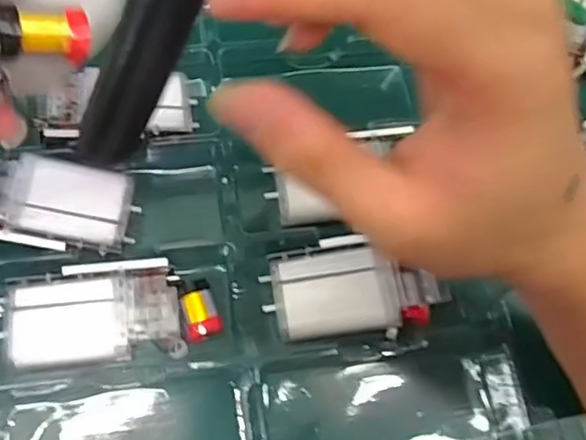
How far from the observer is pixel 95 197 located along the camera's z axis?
0.909 feet

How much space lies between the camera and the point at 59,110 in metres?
0.287

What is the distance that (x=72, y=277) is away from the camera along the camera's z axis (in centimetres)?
26.8

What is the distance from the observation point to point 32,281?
26.5cm

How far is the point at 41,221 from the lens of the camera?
0.265 meters

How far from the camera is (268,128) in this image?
0.158 m

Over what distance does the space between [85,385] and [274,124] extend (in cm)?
18.1

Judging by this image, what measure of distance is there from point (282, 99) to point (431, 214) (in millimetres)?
52

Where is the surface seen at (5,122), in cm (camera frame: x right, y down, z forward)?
(-9.2, -3.1, 17.2)

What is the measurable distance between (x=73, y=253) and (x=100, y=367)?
2.16 inches

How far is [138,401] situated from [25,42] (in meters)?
0.183

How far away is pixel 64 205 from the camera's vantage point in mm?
270

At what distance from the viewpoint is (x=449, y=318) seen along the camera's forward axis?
31.6 cm

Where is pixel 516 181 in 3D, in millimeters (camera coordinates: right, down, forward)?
(58, -11, 161)

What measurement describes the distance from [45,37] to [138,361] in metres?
0.175

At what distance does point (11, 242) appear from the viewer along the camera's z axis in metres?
0.263

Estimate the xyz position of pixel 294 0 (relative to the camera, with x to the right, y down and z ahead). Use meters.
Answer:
(0.000, -0.053, 0.135)

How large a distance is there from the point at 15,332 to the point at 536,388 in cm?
24.6
